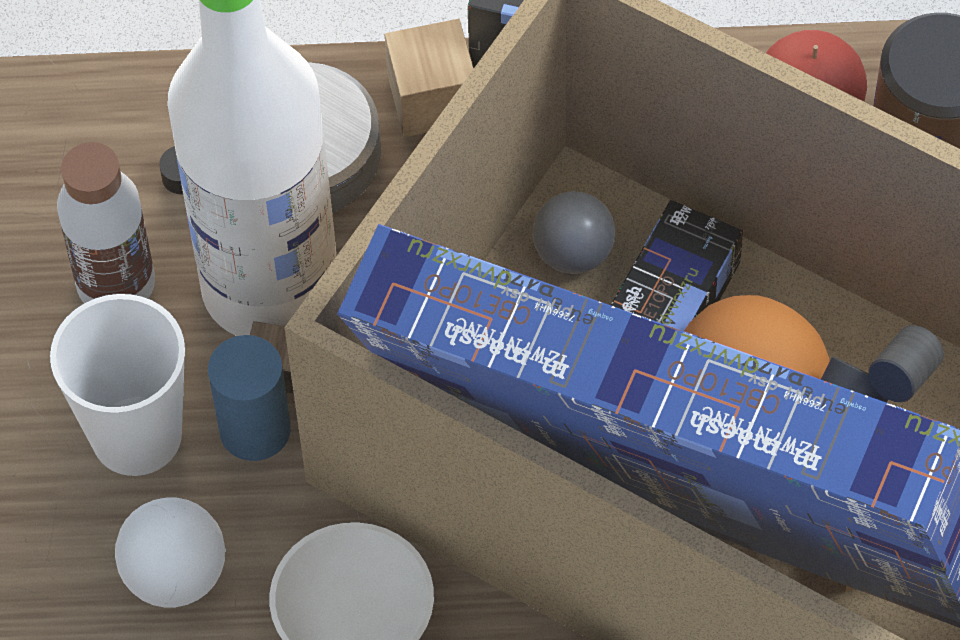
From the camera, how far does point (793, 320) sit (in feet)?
5.79

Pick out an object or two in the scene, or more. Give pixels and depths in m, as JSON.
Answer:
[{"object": "cube", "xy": [426, 71], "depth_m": 1.885}]

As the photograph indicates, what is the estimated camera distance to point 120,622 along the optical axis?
5.820ft

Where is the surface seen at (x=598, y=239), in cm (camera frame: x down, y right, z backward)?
(-4.3, 6.4, -183.6)

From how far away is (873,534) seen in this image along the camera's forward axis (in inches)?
61.39

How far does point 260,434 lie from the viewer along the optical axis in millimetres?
1793

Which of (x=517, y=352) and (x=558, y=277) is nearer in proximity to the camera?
(x=517, y=352)

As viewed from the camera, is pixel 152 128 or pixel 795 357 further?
pixel 152 128

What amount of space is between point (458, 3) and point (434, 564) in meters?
0.99

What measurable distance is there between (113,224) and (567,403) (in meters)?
0.33

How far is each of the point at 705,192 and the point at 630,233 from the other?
4.9 cm

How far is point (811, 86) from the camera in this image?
1.73 m

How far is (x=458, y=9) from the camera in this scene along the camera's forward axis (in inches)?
106.33

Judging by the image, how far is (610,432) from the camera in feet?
5.23

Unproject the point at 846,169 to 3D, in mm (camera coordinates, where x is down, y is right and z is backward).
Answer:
(-78, 189, -1760)

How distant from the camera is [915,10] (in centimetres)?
269.3

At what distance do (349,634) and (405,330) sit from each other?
237 millimetres

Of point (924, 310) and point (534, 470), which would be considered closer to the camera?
point (534, 470)
